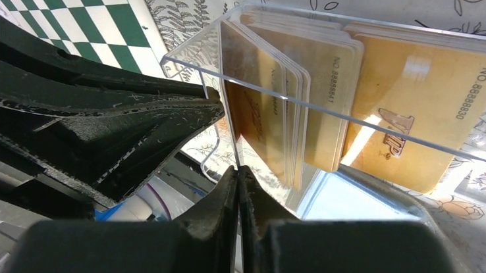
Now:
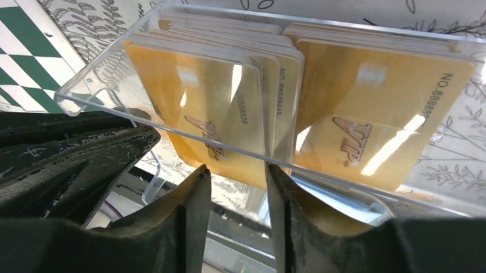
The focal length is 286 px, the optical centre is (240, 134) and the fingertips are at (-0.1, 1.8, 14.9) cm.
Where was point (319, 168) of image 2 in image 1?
[361, 160]
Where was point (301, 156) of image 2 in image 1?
[346, 148]
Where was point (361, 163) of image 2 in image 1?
[401, 157]
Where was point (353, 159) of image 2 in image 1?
[395, 152]
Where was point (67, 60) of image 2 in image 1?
[154, 50]
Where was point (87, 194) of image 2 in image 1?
[160, 148]
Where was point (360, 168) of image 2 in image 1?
[399, 163]
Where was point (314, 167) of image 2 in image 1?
[357, 159]
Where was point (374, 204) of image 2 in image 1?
[413, 208]
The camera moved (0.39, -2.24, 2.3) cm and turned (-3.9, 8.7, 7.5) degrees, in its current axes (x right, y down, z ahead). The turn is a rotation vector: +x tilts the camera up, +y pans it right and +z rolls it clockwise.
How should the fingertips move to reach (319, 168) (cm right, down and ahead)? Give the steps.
Same point in image 1: (361, 160)
Lens distortion: small
With the camera's turn undone = (361, 160) rotated by (3.9, -8.7, -7.5) degrees = (313, 127)
Parallax in y = 127 - 168 = -41 px
Pixels from centre = 127 - 134 = -7 px
Depth = (focal length × move down - pixels from centre × move ahead) / parallax = (286 × (-2.24) - (-7) × 2.3) / (-41) = (-640.64 - (-16.1)) / (-41) = -624.54 / (-41) = 15.2 cm
Right of the camera = (x - centre x) × depth / focal length = (319 - 240) × 15.2 / 286 = 4.2 cm
Down from the camera = (y - centre y) × depth / focal length = (168 - 134) × 15.2 / 286 = 1.8 cm
Offset = (right, down, depth) - fingertips = (4.2, 1.8, 15.2) - (-0.1, 1.8, 14.9) = (4.3, 0.0, 0.3) cm
If I closed now, would that point be between the fingertips? maybe
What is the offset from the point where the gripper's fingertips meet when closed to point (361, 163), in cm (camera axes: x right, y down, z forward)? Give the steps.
Same point in image 1: (401, 157)
Lens distortion: small
With the camera's turn undone = (401, 157) rotated by (3.9, -8.7, -7.5) degrees = (348, 120)
Parallax in y = 120 - 163 = -43 px
Pixels from centre = 120 - 134 = -14 px
Depth = (focal length × move down - pixels from centre × move ahead) / parallax = (286 × (-2.24) - (-14) × 2.3) / (-43) = (-640.64 - (-32.2)) / (-43) = -608.44 / (-43) = 14.1 cm
Right of the camera = (x - centre x) × depth / focal length = (361 - 240) × 14.1 / 286 = 6.0 cm
Down from the camera = (y - centre y) × depth / focal length = (163 - 134) × 14.1 / 286 = 1.4 cm
Offset = (right, down, depth) - fingertips = (6.0, 1.4, 14.1) - (-0.1, 1.8, 14.9) = (6.1, -0.4, -0.8) cm
If I closed now, would that point be between the fingertips? no
